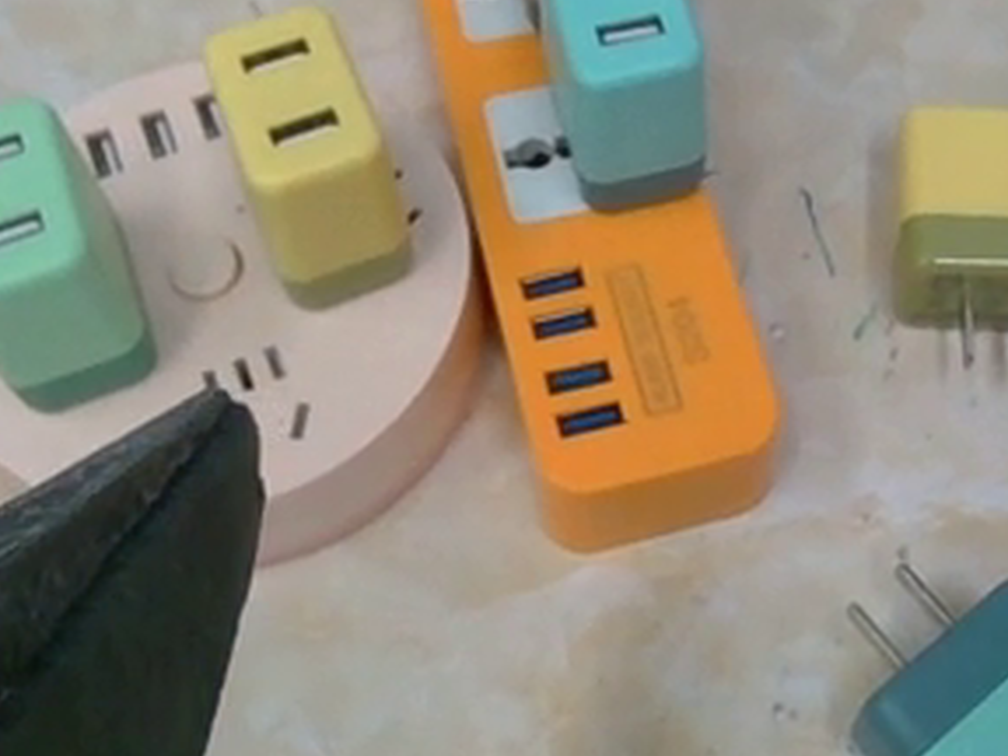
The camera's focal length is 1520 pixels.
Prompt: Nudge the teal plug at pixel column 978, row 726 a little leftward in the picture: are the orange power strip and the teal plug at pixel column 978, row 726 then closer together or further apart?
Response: Closer together

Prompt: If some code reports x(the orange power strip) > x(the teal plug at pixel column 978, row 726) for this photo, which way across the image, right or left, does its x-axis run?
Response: Left

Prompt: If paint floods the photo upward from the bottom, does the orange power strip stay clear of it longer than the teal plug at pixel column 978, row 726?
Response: Yes

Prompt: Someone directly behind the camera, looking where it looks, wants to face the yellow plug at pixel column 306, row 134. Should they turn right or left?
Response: Left

